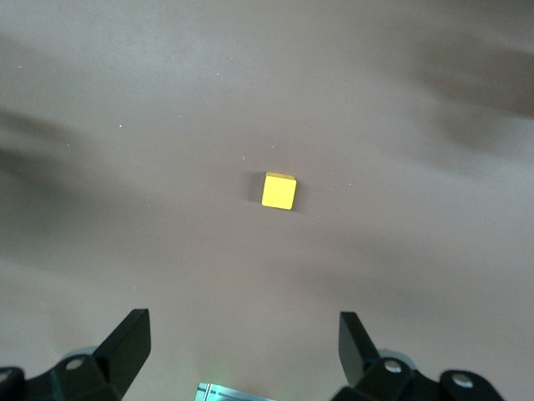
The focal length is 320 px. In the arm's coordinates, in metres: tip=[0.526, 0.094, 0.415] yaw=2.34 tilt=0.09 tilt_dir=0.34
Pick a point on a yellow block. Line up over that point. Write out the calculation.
Yellow block: pixel (280, 185)
Where the gripper would land: (268, 193)
Error right in the image ≈ 0.020 m
Error up in the image ≈ 0.012 m
Image right, in the arm's axes = (cos(yaw), sin(yaw)) = (cos(2.34), sin(2.34)) = (-0.696, 0.718)
Image up, in the arm's axes = (-sin(yaw), cos(yaw)) = (-0.718, -0.696)
Move = error right × image right + error up × image up = 0.020 × (-0.696, 0.718) + 0.012 × (-0.718, -0.696) = (-0.023, 0.006) m
Target = tip + move = (0.526, 0.094) + (-0.023, 0.006) = (0.503, 0.100) m
Distance to move = √((-0.023)² + 0.006²) = 0.024 m
Lined up before the move (within 0.02 m)? 0.024 ≥ 0.02, so no
